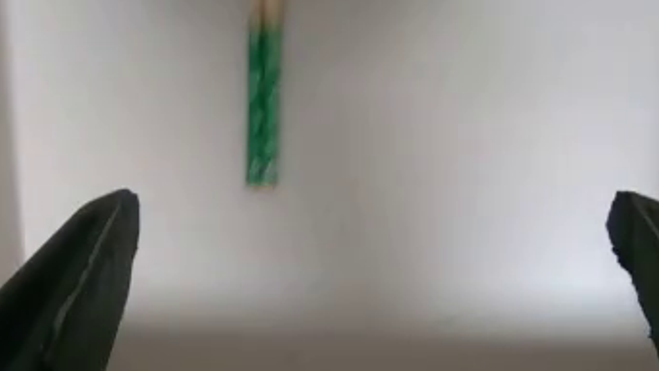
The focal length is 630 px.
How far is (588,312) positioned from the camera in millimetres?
299

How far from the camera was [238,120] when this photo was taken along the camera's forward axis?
0.993ft

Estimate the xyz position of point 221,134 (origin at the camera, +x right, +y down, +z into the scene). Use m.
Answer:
(-0.051, -0.024, 0.304)

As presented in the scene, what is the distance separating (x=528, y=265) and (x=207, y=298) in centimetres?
15.6

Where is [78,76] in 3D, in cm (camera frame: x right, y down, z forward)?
(-11.6, -5.0, 29.6)

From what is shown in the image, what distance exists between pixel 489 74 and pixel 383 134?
0.06 m

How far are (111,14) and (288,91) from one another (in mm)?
88

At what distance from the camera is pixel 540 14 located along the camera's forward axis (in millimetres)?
280

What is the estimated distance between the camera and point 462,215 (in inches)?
11.92

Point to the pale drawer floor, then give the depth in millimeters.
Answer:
[528,72], 288 millimeters

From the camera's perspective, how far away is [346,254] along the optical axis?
305 millimetres

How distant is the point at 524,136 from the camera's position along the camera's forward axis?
29.6 cm

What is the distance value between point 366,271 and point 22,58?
7.35 inches

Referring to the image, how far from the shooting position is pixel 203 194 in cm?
30.7

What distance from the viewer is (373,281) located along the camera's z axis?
305mm

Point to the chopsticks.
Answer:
(267, 31)
